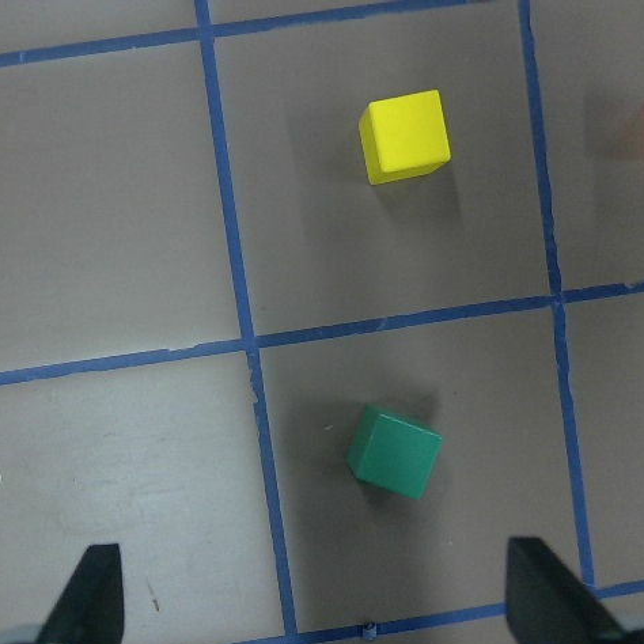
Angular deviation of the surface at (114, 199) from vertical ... 90 degrees
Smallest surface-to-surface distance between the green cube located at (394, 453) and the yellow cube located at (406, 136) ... 162 mm
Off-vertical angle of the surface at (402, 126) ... 88 degrees
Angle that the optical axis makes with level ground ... 83 degrees
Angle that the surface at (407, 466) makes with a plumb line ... 89 degrees
